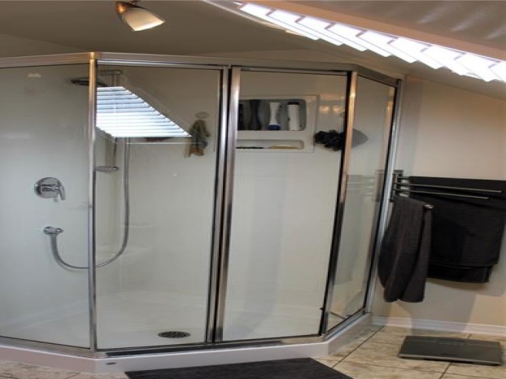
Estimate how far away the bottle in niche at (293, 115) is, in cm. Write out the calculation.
Edges: (293, 102), (294, 131)
Physical size ≈ 17.5 cm
Size in pixels = √((294 - 293)² + (131 - 102)²) = 29 px
Focal length ≈ 570 px
Distance from the camera = focal length · physical size / size in pixels = 570 · 17.5 / 29 = 344.0 cm
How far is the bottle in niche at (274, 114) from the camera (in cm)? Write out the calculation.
Edges: (274, 101), (274, 130)
Physical size ≈ 17.4 cm
Size in pixels = 130 - 101 = 29 px
Distance from the camera = focal length · physical size / size in pixels = 570 · 17.4 / 29 = 342.0 cm
